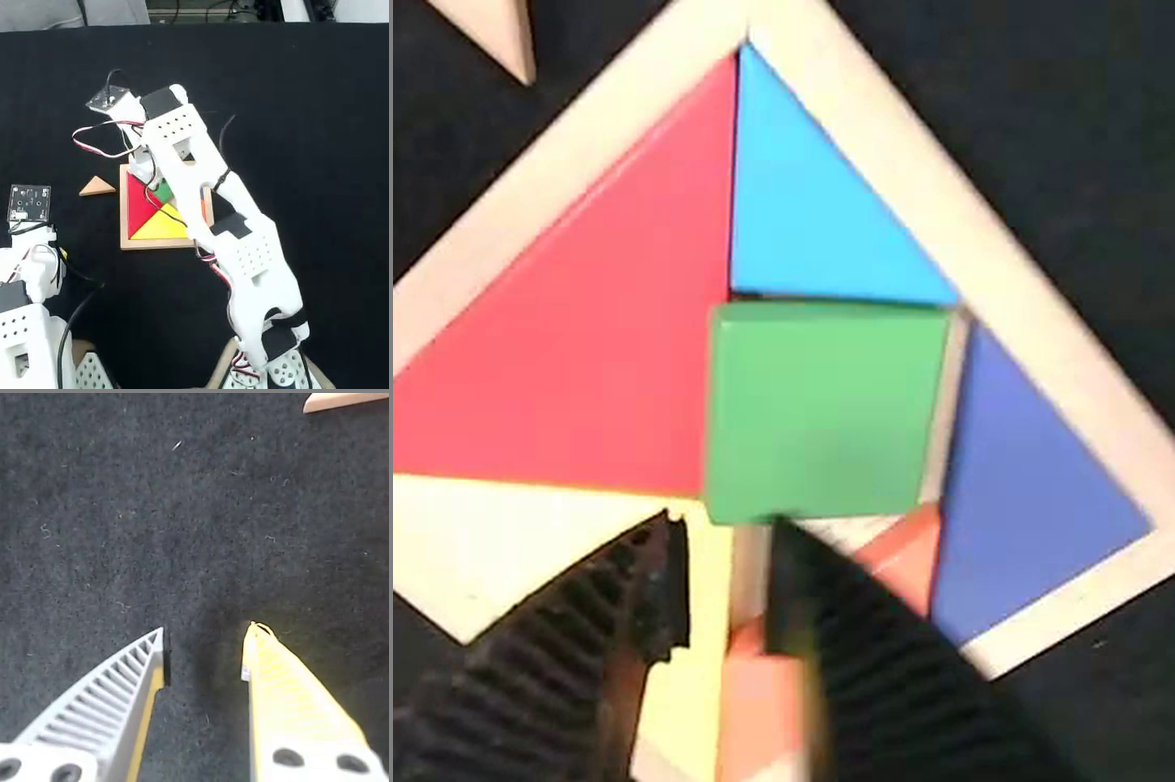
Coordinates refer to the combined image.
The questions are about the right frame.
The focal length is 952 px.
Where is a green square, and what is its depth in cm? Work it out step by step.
Position in the image: (824, 409)
Opposite edges: (709, 412), (952, 412)
Size in pixels = 952 − 709 = 243 px
True size ≈ 4.1 cm
Depth = focal length × true size ÷ size in pixels = 952 × 4.1 ÷ 243 = 16.1 cm
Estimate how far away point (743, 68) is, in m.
0.134
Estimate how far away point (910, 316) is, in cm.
14.4
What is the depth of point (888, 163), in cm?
14.0
